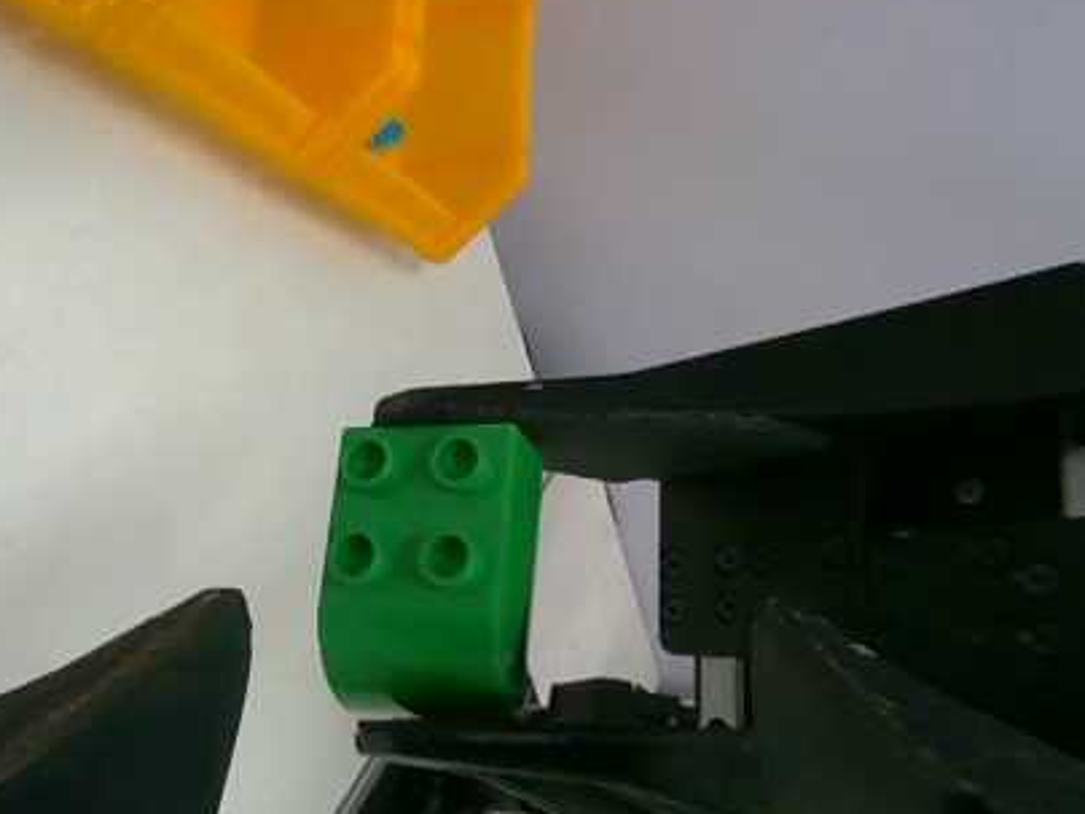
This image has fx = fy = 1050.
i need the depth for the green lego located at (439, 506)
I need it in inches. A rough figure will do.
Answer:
The distance from the camera to the green lego located at (439, 506) is 7 in.
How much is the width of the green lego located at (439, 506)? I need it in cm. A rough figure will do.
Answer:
The real-world width of the green lego located at (439, 506) is close to 3 cm.
